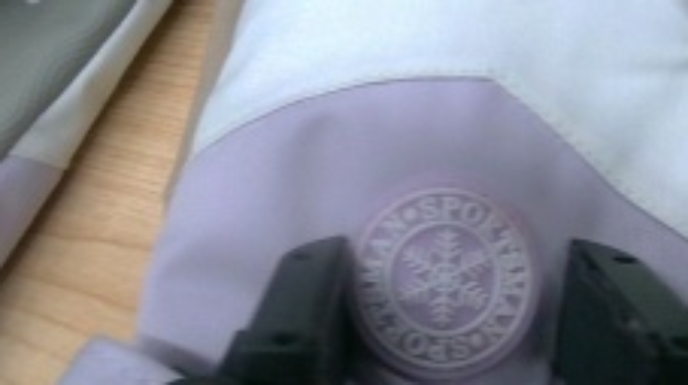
Seen from the camera, the snowflake badge lies at a depth of 3.6 inches.
The real width of the snowflake badge is roughly 1.0 inches.
